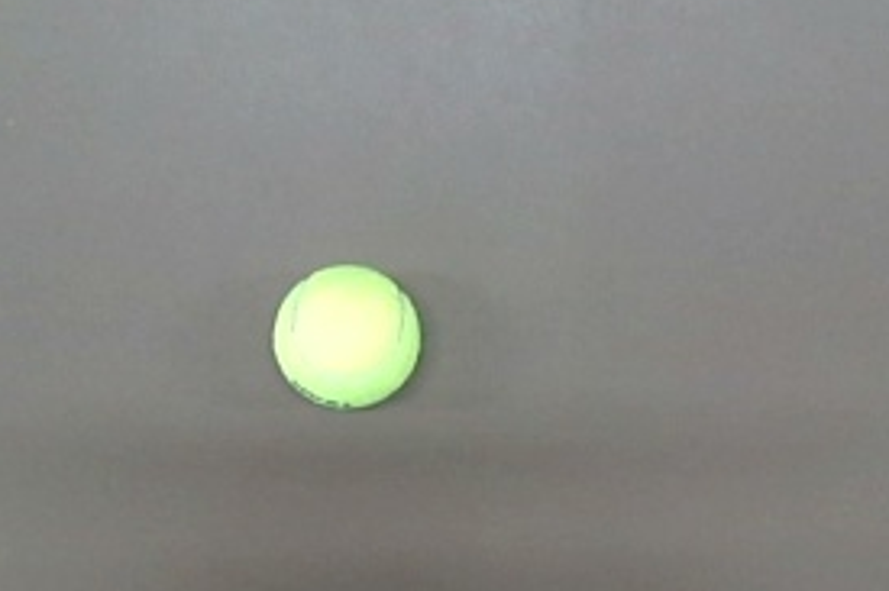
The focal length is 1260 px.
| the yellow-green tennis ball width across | 6.4 cm |
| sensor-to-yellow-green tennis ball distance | 55.9 cm |
